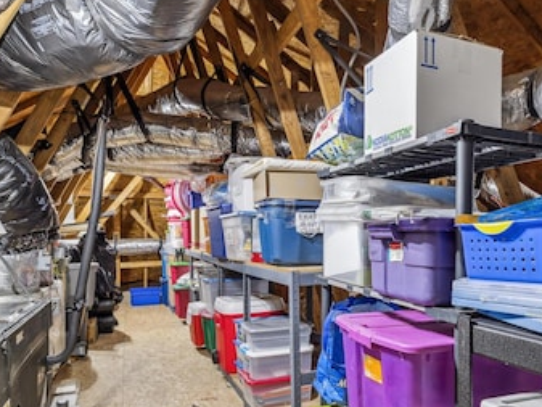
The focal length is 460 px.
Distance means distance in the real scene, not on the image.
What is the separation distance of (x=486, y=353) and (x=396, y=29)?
1.19 m

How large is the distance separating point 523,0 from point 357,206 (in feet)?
6.09

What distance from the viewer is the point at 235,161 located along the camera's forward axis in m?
3.28

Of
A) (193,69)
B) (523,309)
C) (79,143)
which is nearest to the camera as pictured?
(523,309)

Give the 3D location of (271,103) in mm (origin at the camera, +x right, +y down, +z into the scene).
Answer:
(27, -793, 3776)

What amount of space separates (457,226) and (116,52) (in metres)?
1.55

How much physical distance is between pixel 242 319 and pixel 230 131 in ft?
5.98

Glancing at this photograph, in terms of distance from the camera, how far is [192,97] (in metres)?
4.02

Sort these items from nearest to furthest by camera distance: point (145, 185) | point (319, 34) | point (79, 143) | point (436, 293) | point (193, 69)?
point (436, 293), point (319, 34), point (79, 143), point (193, 69), point (145, 185)

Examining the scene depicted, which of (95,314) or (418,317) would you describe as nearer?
(418,317)

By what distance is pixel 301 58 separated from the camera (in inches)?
172

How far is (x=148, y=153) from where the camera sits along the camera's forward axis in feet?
14.5

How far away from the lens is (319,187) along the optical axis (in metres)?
2.63

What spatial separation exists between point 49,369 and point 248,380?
1.03m

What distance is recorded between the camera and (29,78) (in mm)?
2119

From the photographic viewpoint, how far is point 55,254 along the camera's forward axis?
3525 mm

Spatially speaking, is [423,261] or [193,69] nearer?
[423,261]

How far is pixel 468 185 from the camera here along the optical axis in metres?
1.15

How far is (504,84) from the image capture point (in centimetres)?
206

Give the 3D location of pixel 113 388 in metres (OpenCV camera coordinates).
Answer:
(-1.07, 1.30, 3.35)

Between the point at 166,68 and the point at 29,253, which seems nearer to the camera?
the point at 29,253

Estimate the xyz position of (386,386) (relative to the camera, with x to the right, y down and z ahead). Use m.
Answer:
(0.34, 0.53, 1.26)

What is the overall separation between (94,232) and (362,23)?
7.81ft
